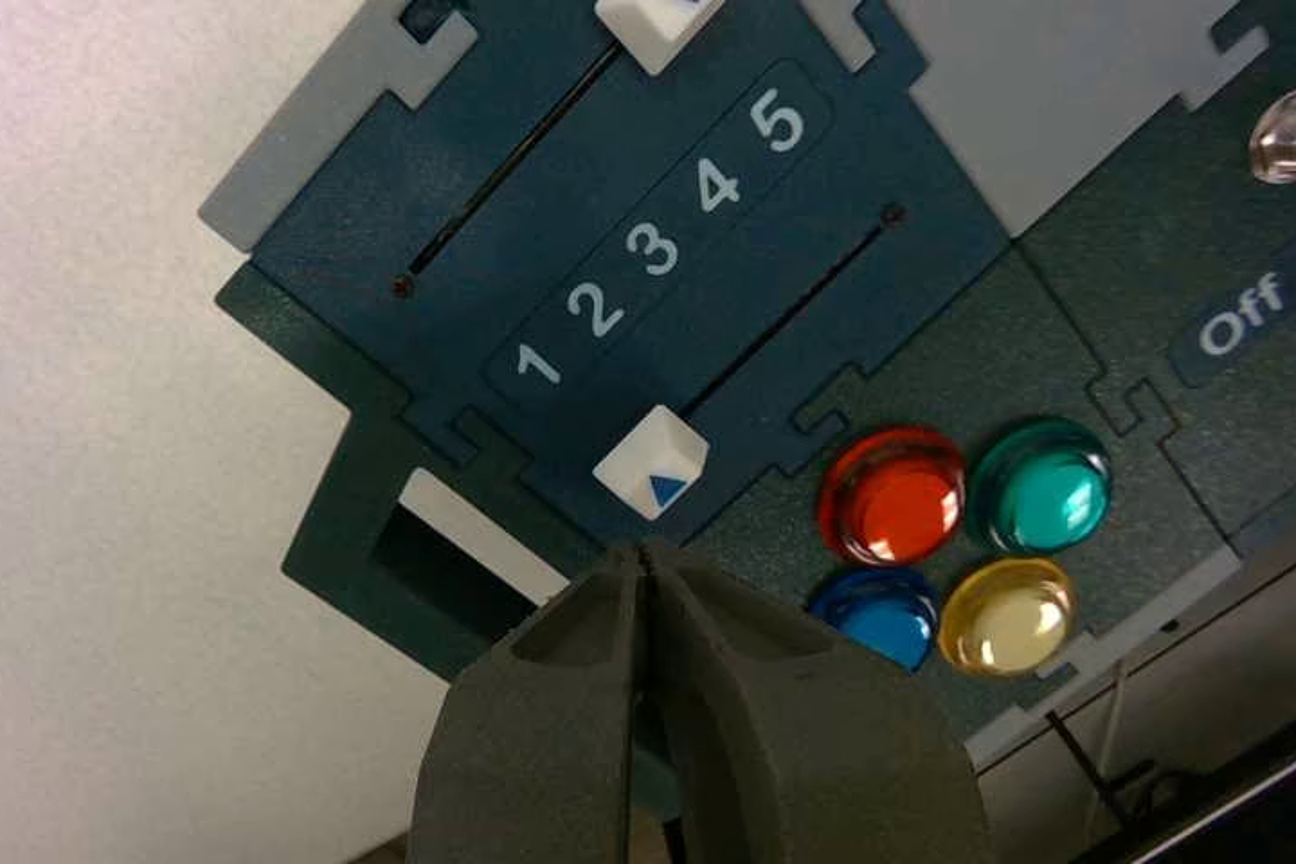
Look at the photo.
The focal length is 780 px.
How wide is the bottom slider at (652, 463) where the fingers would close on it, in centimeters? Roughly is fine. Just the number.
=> 2
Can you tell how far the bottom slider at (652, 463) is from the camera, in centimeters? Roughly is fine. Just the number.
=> 14
